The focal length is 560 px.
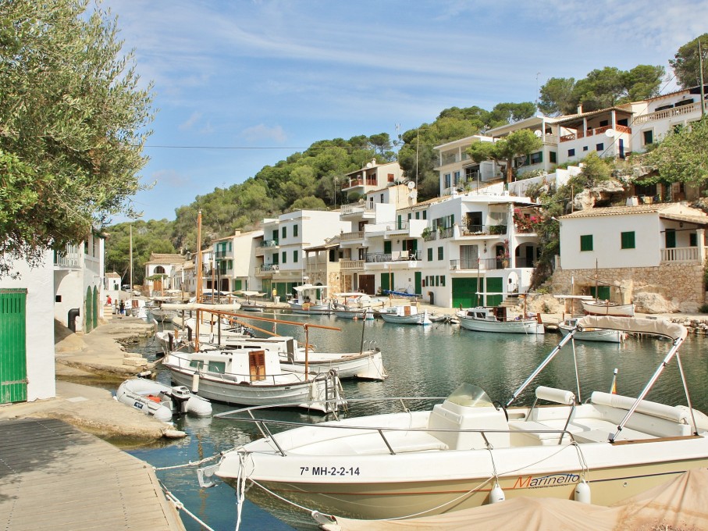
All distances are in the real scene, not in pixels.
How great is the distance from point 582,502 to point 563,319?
30.8 m

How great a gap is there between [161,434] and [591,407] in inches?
377

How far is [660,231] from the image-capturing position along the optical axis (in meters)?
37.9

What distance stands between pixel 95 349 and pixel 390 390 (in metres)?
12.9

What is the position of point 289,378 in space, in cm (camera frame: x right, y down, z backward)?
(-209, 368, -1812)

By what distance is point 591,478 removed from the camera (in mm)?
8701

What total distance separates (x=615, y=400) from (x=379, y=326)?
31147 millimetres

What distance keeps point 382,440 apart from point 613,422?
15.5ft

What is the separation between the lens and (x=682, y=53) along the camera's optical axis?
230 ft

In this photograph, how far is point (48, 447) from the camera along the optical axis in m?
9.26

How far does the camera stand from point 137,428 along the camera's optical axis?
496 inches

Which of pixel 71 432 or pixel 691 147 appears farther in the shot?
pixel 691 147

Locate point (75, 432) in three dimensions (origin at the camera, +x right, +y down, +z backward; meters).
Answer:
(-5.17, 3.11, -10.19)

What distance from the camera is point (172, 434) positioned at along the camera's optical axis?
521 inches

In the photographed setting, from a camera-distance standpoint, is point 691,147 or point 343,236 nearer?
point 691,147

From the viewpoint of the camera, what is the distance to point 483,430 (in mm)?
8674

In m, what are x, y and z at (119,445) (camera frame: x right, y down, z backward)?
(-5.21, 3.99, -12.21)

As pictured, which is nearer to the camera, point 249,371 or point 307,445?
point 307,445

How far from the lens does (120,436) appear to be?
1226cm

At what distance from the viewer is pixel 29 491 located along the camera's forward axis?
730 centimetres

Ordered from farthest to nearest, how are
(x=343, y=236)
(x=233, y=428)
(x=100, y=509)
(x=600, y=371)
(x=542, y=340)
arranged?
(x=343, y=236)
(x=542, y=340)
(x=600, y=371)
(x=233, y=428)
(x=100, y=509)

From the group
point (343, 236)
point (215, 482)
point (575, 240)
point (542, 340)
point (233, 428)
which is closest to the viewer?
point (215, 482)

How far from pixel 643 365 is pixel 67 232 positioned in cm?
2457
